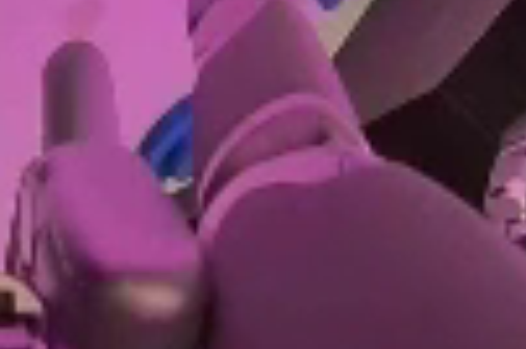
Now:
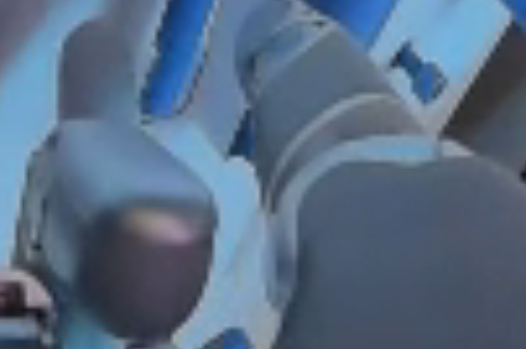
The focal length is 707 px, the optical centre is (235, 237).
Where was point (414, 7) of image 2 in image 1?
out of view
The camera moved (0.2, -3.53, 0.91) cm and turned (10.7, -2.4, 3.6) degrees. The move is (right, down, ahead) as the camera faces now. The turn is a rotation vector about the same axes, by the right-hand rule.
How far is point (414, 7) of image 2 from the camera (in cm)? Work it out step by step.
Match in image 1: out of view, so can't triangulate
Depth ≈ 25.1 cm
